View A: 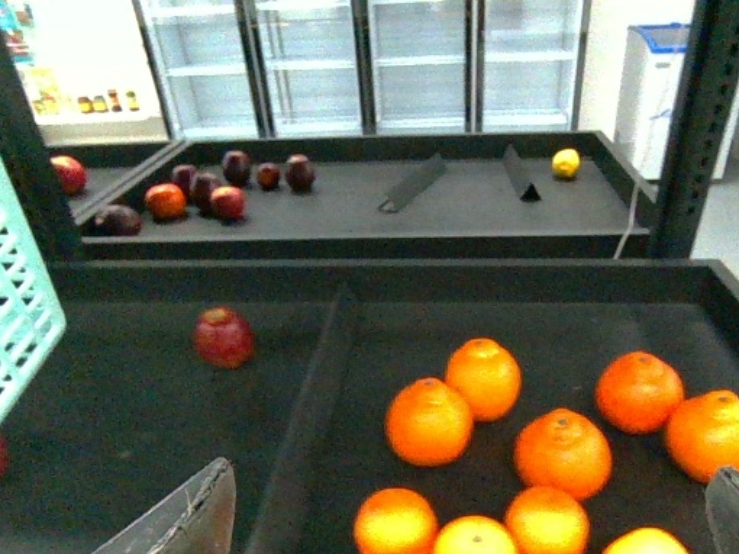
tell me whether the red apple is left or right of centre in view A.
Left.
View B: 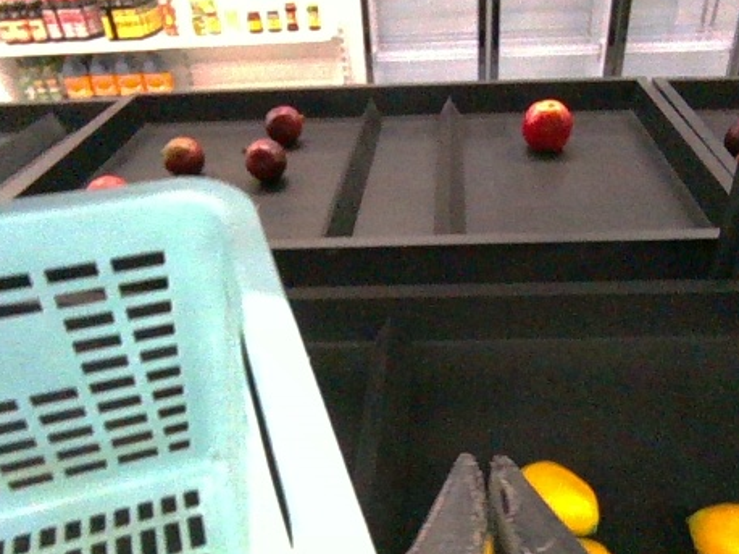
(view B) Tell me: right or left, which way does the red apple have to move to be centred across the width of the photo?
Left.
